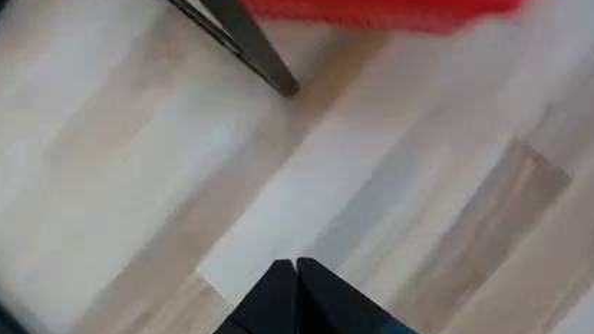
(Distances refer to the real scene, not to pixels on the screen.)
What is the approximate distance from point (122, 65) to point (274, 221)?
146 millimetres

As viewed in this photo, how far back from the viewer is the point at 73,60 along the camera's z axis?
308 mm

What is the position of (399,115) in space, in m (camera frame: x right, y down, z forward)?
(0.061, -0.030, 0.290)

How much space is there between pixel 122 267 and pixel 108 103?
109 millimetres

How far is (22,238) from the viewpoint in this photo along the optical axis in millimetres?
294

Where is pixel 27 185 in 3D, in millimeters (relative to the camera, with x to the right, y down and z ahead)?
(-184, 12, 299)

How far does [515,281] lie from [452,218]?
4.9cm

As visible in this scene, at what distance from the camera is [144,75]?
30.4cm

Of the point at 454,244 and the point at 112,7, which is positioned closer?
the point at 454,244

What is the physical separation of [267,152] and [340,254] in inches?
3.03

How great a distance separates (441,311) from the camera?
0.272 metres

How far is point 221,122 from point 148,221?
0.079 meters

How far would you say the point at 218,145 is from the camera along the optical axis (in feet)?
0.966

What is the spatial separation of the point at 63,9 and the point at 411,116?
0.244m

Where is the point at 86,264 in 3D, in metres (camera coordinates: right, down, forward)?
(-0.138, 0.064, 0.289)

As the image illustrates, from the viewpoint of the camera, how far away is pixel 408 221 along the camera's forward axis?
281 mm

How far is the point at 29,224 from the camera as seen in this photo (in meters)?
0.295

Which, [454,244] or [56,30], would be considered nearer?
[454,244]

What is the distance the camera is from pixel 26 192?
298mm

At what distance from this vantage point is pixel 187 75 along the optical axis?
0.991 feet
